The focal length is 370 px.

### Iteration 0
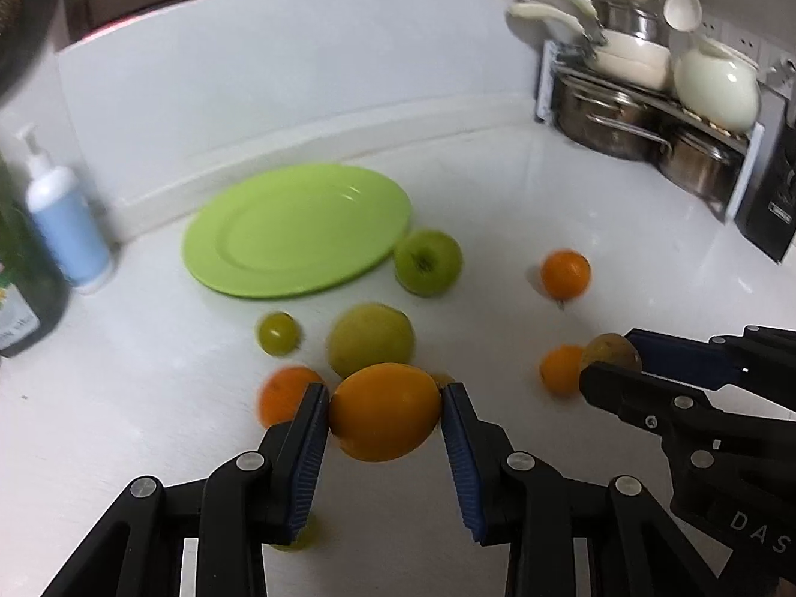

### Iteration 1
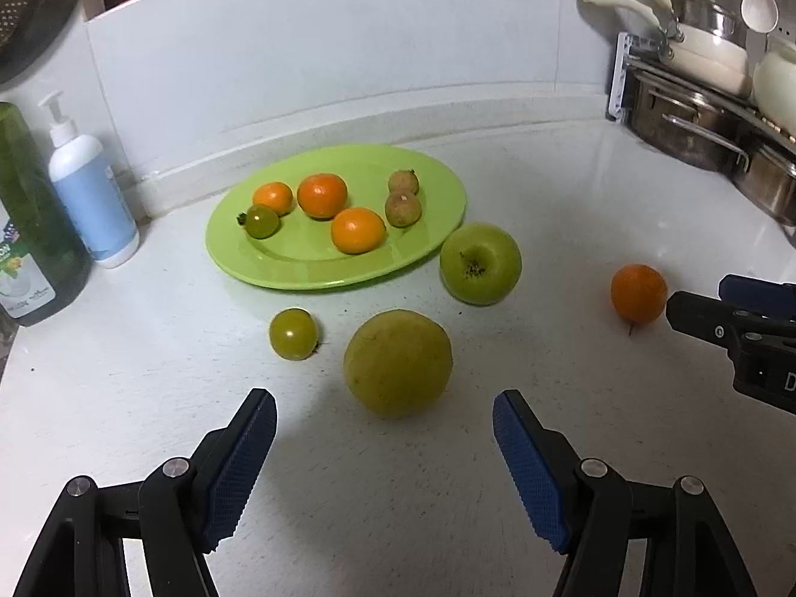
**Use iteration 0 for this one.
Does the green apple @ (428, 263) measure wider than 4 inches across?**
no

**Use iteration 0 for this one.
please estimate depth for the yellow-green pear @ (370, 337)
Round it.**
8 inches

